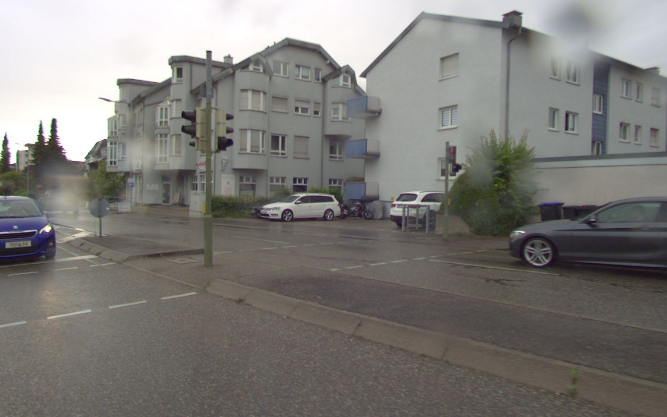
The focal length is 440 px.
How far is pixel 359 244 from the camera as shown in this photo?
44.7 feet

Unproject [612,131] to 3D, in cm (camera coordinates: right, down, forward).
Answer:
(1631, -442, 2610)

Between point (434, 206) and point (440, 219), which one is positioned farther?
point (434, 206)

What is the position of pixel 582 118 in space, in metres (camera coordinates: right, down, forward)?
(13.62, -4.81, 24.30)

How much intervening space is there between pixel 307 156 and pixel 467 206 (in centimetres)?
2139

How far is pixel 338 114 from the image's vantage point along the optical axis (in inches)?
1387

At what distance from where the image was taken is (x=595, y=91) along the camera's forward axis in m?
25.3

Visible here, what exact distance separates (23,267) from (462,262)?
12636mm

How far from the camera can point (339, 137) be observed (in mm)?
35831

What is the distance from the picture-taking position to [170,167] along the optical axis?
1408 inches

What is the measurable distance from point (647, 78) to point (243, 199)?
26875mm

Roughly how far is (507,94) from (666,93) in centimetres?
1724

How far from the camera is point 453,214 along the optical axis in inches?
613

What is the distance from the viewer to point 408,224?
696 inches

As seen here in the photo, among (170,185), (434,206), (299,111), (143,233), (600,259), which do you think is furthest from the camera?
(170,185)

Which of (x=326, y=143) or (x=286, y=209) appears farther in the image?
(x=326, y=143)

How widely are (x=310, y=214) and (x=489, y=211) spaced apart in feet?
35.6

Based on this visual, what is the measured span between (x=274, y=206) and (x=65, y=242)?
10.9 meters

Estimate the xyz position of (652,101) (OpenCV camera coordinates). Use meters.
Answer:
(20.92, -6.84, 29.21)

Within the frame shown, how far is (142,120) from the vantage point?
39.7 m

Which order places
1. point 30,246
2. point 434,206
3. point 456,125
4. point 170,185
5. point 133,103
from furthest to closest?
point 133,103, point 170,185, point 456,125, point 434,206, point 30,246

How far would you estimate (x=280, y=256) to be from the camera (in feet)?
34.6

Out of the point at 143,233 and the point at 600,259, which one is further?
the point at 143,233
